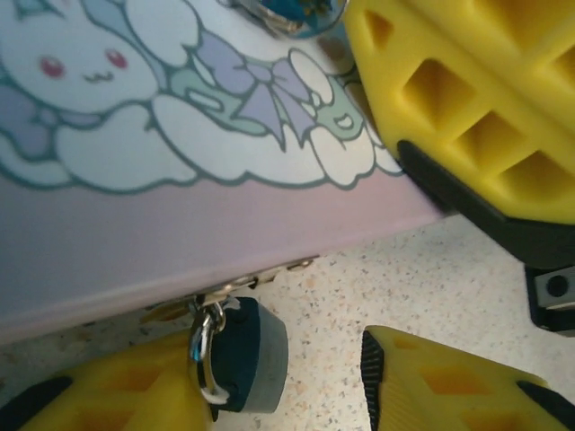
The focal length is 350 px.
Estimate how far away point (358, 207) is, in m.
0.058
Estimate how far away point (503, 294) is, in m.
0.290
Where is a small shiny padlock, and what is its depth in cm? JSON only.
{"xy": [240, 361], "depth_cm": 7.8}
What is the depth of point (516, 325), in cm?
28.6
